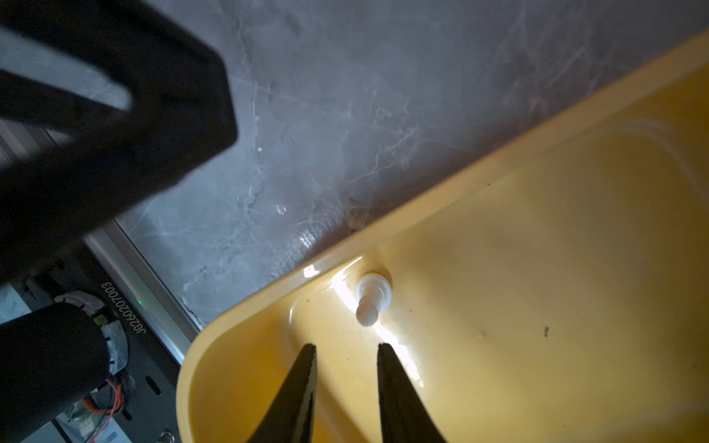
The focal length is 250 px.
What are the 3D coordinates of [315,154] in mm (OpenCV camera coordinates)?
(-17, -31, 139)

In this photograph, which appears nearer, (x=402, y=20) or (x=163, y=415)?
(x=402, y=20)

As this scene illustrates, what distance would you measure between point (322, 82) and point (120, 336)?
0.693 ft

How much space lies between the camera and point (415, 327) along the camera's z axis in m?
0.137

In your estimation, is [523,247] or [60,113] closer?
[60,113]

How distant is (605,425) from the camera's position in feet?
0.407

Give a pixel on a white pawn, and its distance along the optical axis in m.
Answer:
(370, 299), 0.120 m

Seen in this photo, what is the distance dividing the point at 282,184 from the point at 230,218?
41 millimetres

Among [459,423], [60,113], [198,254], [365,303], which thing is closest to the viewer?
[60,113]

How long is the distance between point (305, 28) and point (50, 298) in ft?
0.811

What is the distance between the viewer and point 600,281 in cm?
11.6

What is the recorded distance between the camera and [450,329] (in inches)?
5.24

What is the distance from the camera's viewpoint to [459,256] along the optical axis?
0.416 ft

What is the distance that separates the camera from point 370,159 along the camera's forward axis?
0.437 feet

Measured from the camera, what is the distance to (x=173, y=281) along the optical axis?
172mm

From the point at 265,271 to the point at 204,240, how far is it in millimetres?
45

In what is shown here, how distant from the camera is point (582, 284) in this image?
0.117 m

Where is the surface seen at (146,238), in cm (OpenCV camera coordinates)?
(-13.7, 1.5, 17.1)
